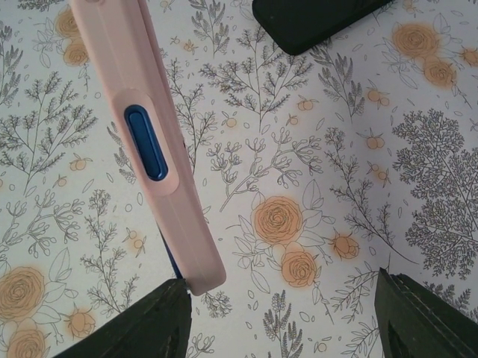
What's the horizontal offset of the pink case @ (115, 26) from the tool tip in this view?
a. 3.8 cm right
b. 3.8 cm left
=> b. 3.8 cm left
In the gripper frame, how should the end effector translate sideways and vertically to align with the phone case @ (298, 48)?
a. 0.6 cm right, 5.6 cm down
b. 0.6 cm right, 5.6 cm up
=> b. 0.6 cm right, 5.6 cm up
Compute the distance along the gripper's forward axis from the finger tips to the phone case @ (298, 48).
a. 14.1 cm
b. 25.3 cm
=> b. 25.3 cm
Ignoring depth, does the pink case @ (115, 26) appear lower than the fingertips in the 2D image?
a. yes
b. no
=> b. no
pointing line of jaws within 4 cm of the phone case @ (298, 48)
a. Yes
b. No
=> b. No
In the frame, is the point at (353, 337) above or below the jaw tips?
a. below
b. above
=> a. below
